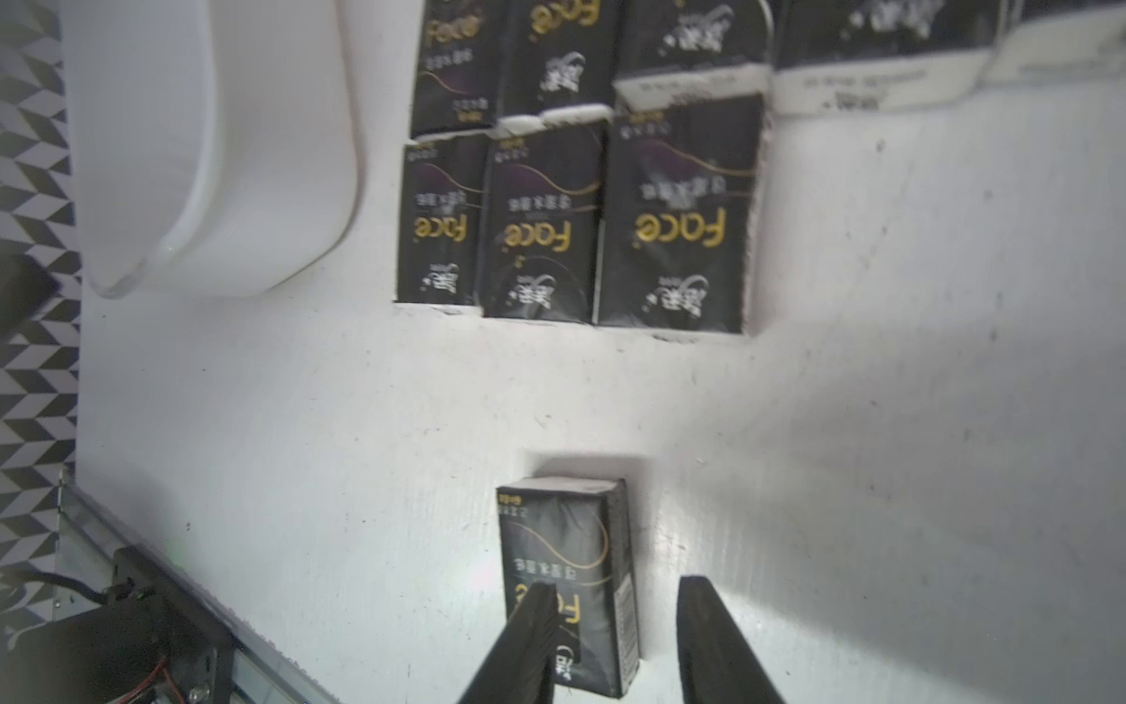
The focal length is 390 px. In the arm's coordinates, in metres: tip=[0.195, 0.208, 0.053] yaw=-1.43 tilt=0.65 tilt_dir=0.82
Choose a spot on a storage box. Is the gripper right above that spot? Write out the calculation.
Storage box: at (686, 155)
Going straight down, the gripper lands at: (653, 525)
Error right in the picture ~ 0.017 m
Error up in the picture ~ 0.106 m
Picture right, in the arm's axes = (cos(yaw), sin(yaw)) = (cos(-1.43), sin(-1.43)) = (0.140, -0.990)
Picture up, in the arm's axes = (-sin(yaw), cos(yaw)) = (0.990, 0.140)
Move = error right * picture right + error up * picture up = 0.017 * (0.140, -0.990) + 0.106 * (0.990, 0.140) = (0.107, -0.002) m
New position = tip + move = (0.195, 0.208) + (0.107, -0.002) = (0.302, 0.206) m
Distance to move = sqrt(0.107**2 + (-0.002)**2) = 0.107 m
Lined up (within 0.02 m)? 0.107 >= 0.02, so no
